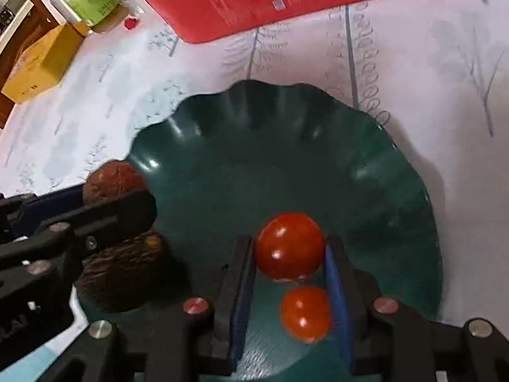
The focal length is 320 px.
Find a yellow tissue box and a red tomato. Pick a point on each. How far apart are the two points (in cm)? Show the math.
Yellow tissue box: pixel (40, 68), depth: about 35.4 cm
Red tomato: pixel (291, 241), depth: about 11.1 cm
Gap in the image plane: about 41.0 cm
Depth gap = 35.4 - 11.1 = 24.3 cm
Total distance = sqrt(gap in the image plane^2 + depth gap^2) = sqrt(41.0^2 + 24.3^2) = 47.7 cm
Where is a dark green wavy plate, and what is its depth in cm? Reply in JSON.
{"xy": [236, 157], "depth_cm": 21.2}
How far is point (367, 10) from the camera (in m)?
0.248
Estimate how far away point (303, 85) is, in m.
0.194
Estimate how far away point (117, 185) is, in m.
0.130
